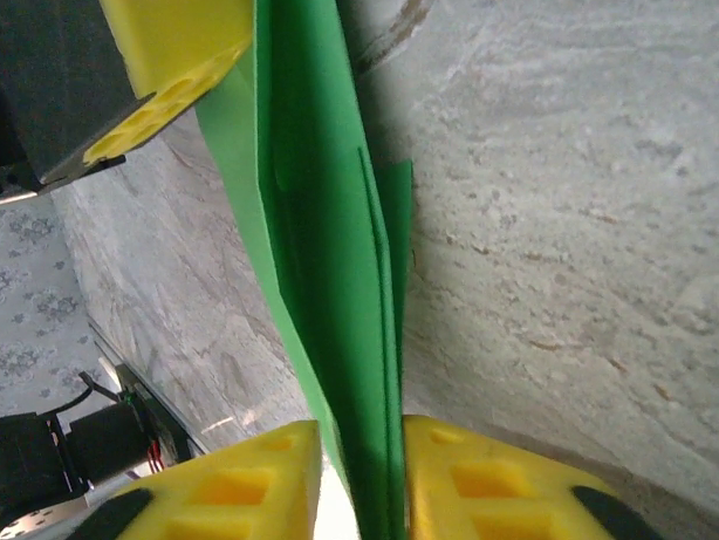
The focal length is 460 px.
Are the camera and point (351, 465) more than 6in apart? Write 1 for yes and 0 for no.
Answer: 0
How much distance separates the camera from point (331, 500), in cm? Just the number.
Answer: 17.6
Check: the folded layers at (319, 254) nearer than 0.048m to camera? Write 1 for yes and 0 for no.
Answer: 0
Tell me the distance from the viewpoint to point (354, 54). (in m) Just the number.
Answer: 0.100
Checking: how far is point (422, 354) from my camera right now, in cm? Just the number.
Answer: 11.1
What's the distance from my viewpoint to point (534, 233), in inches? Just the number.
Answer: 3.1
